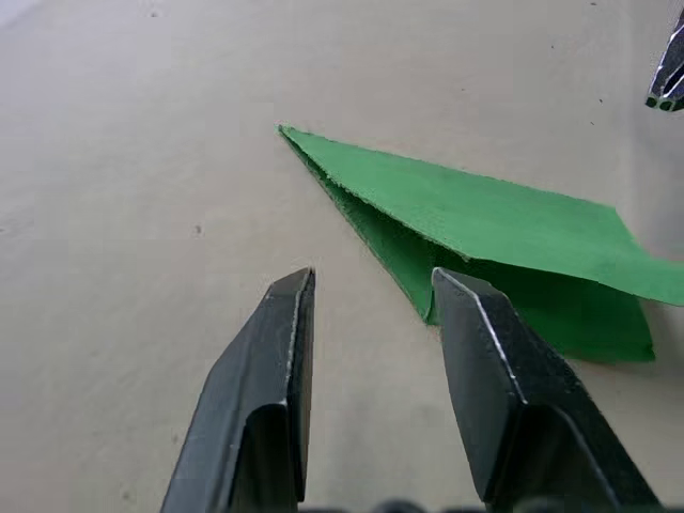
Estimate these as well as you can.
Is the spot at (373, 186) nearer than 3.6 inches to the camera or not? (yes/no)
No.

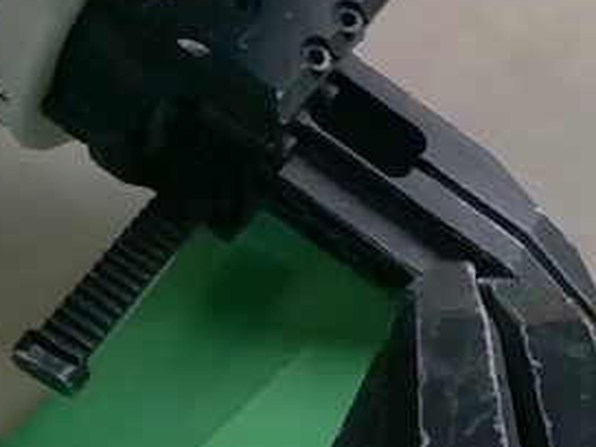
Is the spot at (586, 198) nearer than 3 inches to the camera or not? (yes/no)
No.

